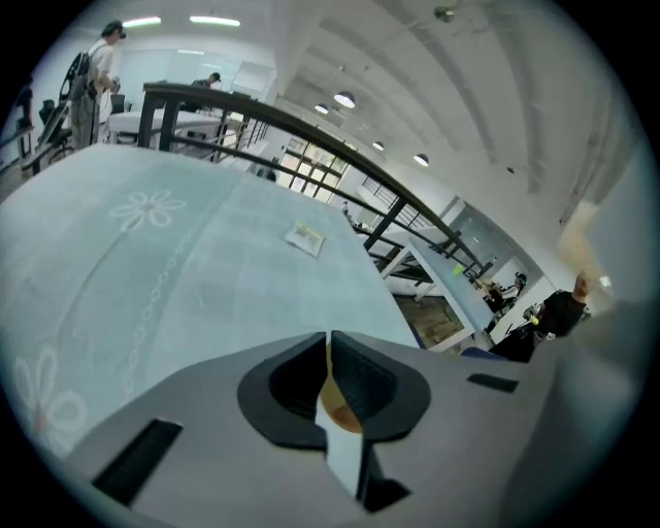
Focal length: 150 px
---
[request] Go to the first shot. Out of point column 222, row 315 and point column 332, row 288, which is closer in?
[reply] point column 222, row 315
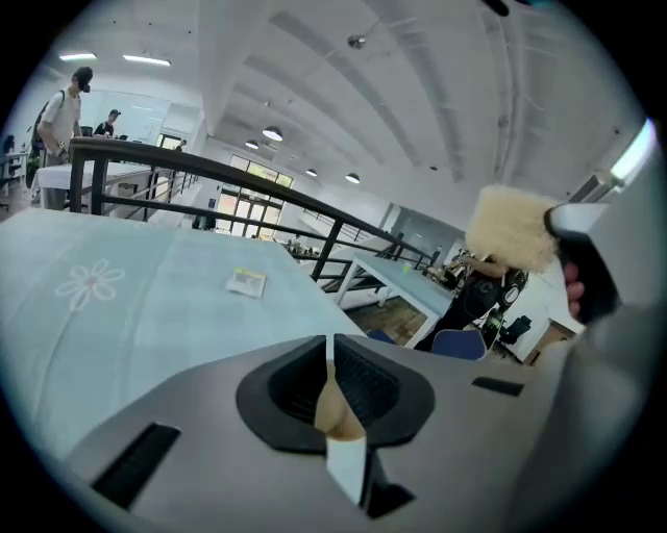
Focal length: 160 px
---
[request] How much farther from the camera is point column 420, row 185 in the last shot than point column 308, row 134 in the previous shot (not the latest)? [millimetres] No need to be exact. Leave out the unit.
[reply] 3951
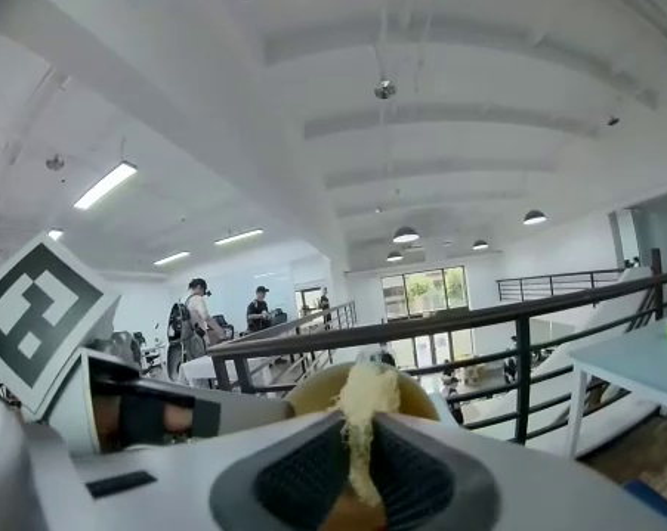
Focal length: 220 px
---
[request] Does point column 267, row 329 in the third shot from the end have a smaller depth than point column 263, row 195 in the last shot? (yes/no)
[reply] Yes.
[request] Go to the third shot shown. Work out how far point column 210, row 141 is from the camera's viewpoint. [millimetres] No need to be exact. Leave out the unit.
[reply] 1236
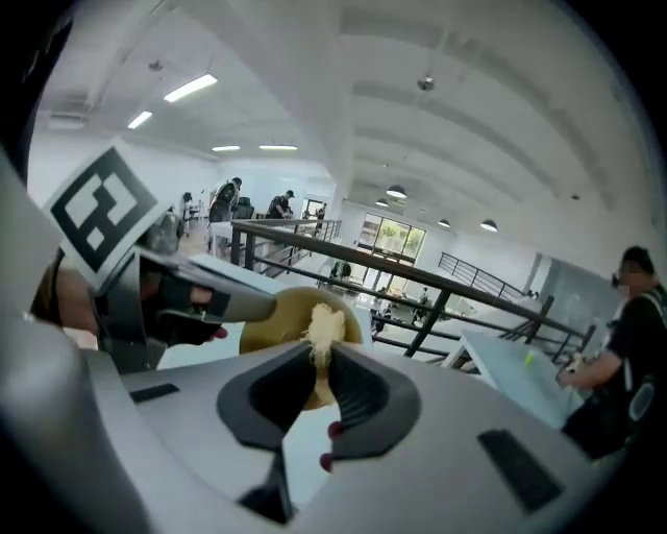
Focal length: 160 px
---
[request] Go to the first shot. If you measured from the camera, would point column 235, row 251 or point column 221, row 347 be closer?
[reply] point column 221, row 347
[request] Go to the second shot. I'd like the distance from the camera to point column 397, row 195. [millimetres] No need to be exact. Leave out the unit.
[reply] 5074
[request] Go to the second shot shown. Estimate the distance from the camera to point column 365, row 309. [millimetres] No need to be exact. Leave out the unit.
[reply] 1977
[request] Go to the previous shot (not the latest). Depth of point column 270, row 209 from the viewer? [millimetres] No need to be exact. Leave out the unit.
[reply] 2261
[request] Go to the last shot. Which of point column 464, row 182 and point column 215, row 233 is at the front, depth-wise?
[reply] point column 215, row 233
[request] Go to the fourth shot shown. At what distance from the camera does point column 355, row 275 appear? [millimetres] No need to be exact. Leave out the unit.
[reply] 7893
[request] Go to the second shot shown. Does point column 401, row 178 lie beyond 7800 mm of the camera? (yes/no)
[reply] No.
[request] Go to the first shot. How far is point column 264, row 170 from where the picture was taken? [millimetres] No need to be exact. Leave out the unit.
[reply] 5865
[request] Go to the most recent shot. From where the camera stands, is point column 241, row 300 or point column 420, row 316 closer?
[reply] point column 241, row 300
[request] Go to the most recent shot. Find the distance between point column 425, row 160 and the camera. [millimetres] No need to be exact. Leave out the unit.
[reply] 3471
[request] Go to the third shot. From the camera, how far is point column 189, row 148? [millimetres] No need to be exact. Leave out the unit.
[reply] 1189
